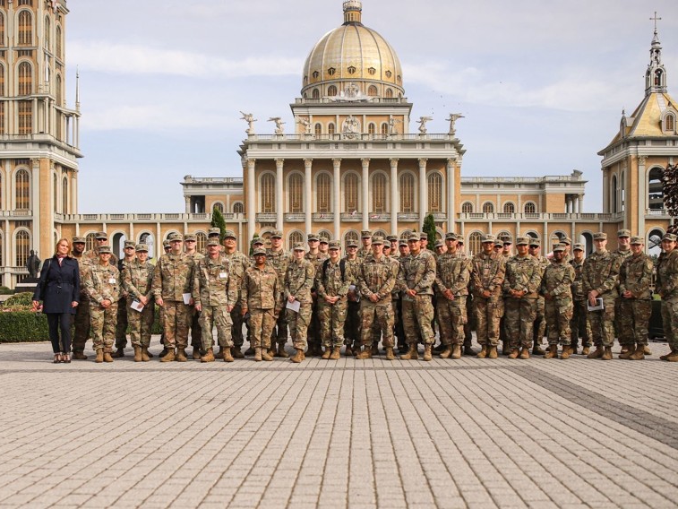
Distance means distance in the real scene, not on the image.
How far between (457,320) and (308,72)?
6919 centimetres

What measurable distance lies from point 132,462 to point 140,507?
3.57 feet

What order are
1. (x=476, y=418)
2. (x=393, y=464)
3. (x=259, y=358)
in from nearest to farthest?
(x=393, y=464)
(x=476, y=418)
(x=259, y=358)

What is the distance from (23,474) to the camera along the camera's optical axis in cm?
525

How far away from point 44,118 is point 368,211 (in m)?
30.1

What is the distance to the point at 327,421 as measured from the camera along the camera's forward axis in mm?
7055

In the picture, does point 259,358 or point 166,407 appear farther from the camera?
point 259,358

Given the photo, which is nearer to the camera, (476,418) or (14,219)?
(476,418)

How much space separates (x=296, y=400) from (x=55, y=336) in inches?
229

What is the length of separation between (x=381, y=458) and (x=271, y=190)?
62.6 metres

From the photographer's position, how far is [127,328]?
51.5ft

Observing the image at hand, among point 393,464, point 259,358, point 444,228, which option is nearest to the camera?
point 393,464

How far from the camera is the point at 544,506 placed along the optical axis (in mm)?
4474

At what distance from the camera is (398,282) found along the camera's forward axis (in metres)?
12.9

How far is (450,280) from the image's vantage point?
13.0 m

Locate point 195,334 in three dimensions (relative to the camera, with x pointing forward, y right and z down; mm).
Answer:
(13178, -2502, 1400)

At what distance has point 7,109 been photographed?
67.6 meters

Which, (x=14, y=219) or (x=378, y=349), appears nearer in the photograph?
(x=378, y=349)

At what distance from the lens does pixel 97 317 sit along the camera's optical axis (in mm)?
12624

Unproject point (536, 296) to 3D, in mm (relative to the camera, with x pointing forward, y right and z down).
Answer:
(12982, 3398, 718)

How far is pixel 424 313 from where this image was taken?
41.3ft

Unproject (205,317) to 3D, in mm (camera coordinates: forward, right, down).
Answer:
(12403, -2193, 1038)

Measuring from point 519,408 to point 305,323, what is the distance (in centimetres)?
548
